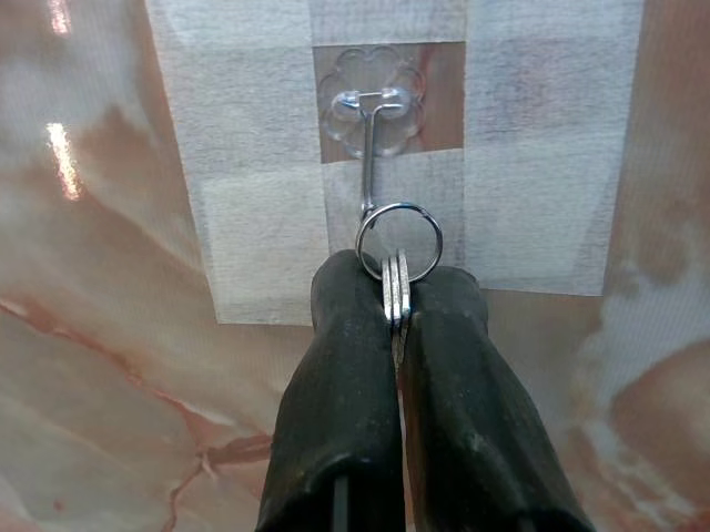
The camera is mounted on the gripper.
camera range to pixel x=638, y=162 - 94 mm
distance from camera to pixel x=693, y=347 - 113 mm
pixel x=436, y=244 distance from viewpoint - 106 mm
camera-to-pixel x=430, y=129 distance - 95 mm
